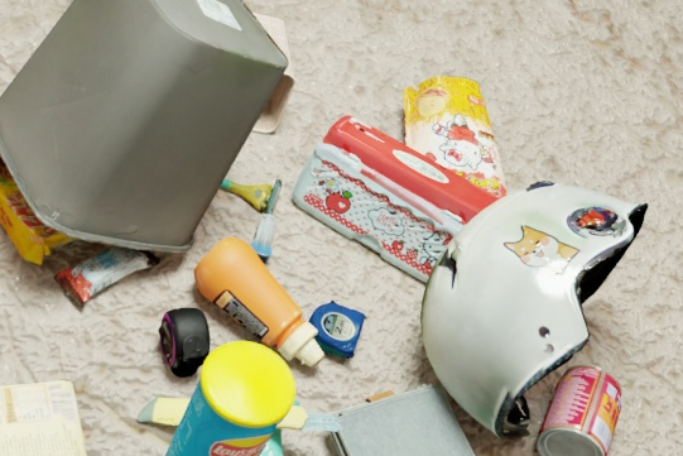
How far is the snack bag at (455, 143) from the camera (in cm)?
133.0
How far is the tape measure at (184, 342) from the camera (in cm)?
106.6
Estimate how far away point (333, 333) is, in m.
1.131
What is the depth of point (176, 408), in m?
1.017
